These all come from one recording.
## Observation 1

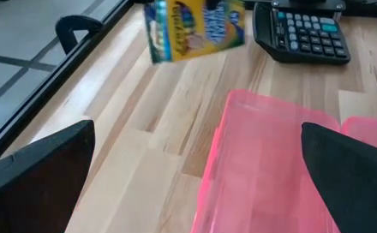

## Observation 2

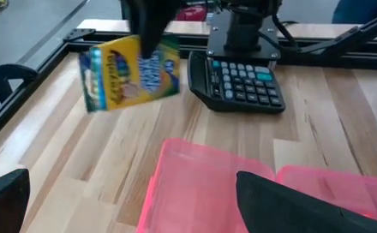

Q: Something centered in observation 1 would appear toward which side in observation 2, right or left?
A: left
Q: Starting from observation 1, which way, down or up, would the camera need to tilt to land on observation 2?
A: up
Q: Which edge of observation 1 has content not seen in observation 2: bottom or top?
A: bottom
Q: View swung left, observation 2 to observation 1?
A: yes
